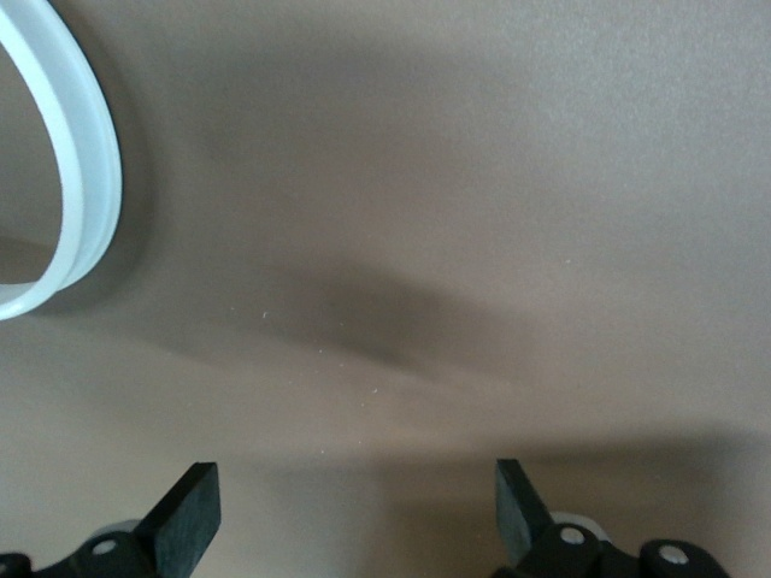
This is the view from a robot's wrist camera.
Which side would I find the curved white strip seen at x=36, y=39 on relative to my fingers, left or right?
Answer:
Hmm, left.
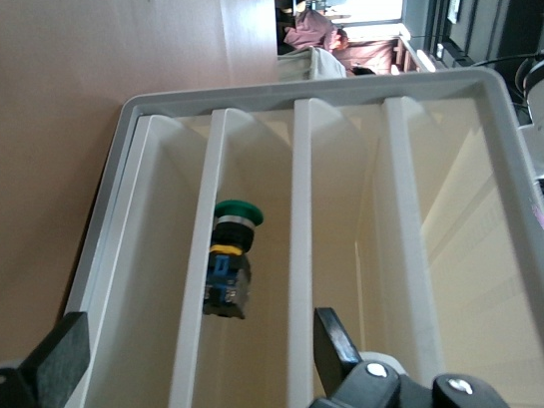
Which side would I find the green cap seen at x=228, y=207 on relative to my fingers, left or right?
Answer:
Hmm, right.
